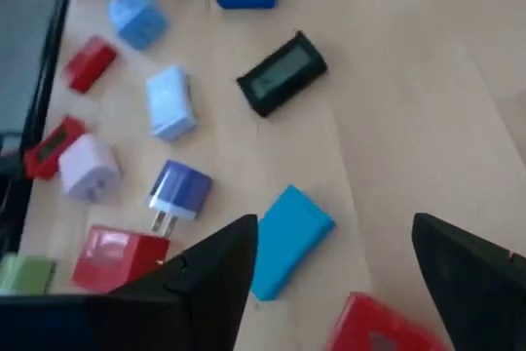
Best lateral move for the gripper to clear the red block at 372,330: left.
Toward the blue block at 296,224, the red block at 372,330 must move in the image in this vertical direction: up.
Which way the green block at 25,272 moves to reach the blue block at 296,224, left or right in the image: right.
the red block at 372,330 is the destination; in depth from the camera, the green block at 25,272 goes closer
